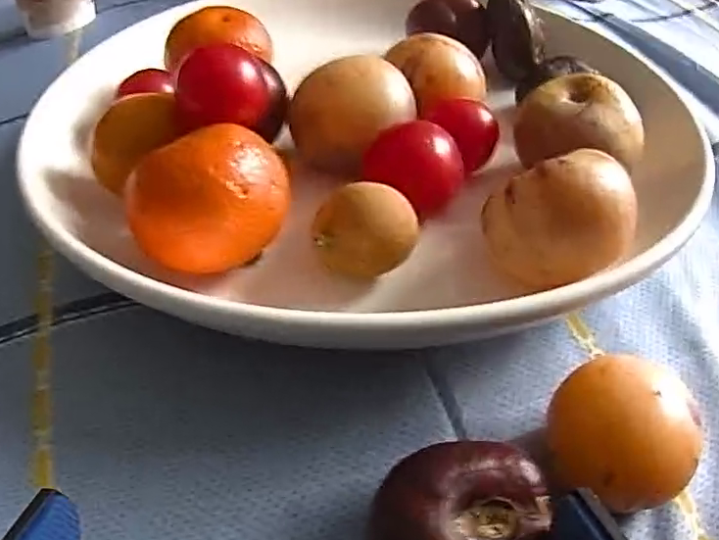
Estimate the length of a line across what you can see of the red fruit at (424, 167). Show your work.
Physical size ≈ 2.9 cm
Endpoints: (378, 136), (457, 190)
Size in the image = sqrt((457 - 378)^2 + (190 - 136)^2) = 96 px
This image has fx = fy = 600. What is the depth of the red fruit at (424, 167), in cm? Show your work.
Distance from the camera = focal length * physical size / size in the image = 600 * 2.9 / 96 = 18.1 cm
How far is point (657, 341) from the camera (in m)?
0.162
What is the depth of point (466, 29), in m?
0.236
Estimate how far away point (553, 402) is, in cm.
13.0
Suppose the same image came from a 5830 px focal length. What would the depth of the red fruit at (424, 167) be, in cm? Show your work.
Distance from the camera = focal length * physical size / size in the image = 5830 * 2.9 / 96 = 176.1 cm
